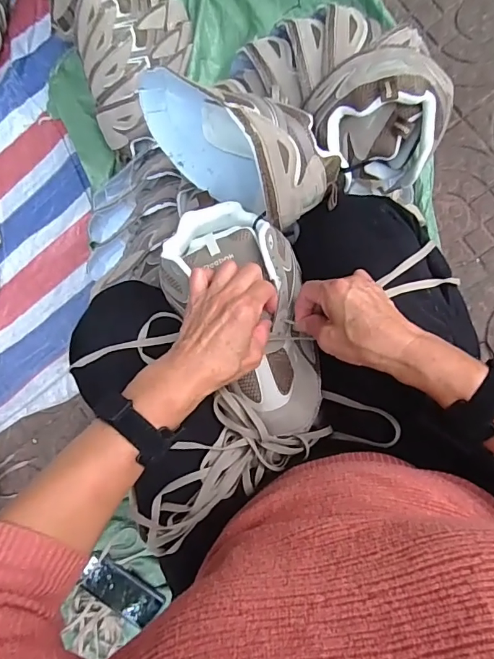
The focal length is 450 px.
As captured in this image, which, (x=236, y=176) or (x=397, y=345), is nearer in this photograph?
(x=397, y=345)

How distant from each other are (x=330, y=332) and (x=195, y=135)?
1.020ft

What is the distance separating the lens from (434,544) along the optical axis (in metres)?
0.23

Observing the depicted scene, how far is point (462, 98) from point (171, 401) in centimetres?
73.0

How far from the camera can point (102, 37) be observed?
2.302 ft

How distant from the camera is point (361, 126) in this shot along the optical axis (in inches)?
18.90

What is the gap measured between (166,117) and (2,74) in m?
0.57

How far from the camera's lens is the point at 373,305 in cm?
38.3

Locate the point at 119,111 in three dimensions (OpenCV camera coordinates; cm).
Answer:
(-20.6, -35.0, 72.8)

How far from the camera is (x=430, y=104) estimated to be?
43.7 centimetres

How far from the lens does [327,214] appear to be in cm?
52.1

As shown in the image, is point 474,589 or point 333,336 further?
point 333,336

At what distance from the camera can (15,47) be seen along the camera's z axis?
0.88 meters

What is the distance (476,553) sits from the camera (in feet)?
0.71

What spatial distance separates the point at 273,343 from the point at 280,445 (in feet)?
0.35

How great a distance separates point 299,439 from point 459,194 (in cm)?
54.4

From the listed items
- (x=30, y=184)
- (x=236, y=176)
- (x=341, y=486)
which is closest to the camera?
(x=341, y=486)

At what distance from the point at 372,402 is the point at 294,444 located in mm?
90

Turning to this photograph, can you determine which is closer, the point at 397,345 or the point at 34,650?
the point at 34,650

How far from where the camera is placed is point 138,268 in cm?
72.2

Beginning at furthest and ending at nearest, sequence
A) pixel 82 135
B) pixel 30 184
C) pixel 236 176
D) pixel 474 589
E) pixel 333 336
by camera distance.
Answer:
pixel 30 184 → pixel 82 135 → pixel 236 176 → pixel 333 336 → pixel 474 589

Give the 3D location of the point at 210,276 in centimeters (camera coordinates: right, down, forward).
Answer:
(-3.6, -5.1, 43.7)

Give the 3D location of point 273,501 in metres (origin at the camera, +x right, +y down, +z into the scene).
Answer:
(0.021, 0.134, 0.352)
